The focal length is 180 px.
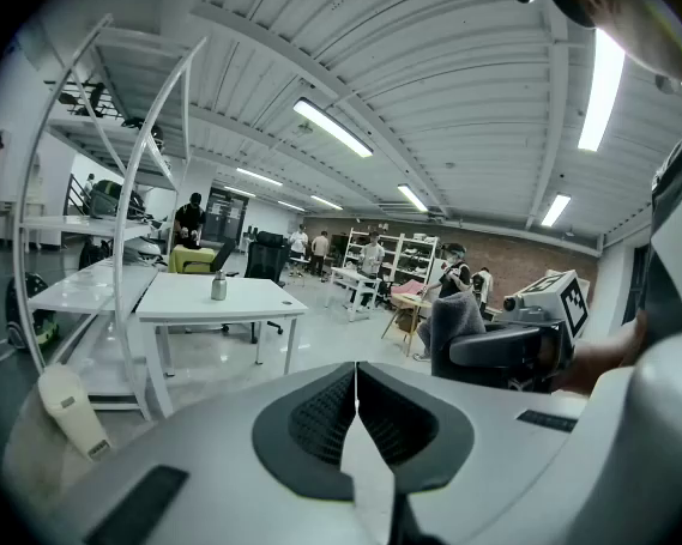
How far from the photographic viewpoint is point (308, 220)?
680.5cm

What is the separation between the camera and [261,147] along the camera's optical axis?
10.987ft

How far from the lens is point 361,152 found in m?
2.260

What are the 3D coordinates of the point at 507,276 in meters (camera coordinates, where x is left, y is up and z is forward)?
(-3.863, -0.079, 3.271)

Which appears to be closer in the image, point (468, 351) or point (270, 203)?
point (468, 351)

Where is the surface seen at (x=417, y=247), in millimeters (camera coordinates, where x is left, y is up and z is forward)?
(-2033, 676, 4550)

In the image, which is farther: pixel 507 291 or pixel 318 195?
pixel 318 195

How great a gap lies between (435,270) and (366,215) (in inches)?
107.00

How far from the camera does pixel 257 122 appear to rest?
7.963ft

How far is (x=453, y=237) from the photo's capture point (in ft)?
13.700

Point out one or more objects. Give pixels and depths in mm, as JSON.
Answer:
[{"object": "flask", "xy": [218, 284], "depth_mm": 794}]

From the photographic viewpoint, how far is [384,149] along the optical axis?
2253 mm

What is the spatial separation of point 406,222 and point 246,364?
5089mm

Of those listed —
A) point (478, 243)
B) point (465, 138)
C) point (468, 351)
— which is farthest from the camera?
point (478, 243)

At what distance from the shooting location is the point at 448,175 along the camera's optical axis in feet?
8.859

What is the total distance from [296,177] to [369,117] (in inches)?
141.01

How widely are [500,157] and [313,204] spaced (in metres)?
5.224

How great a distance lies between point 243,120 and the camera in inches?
92.94
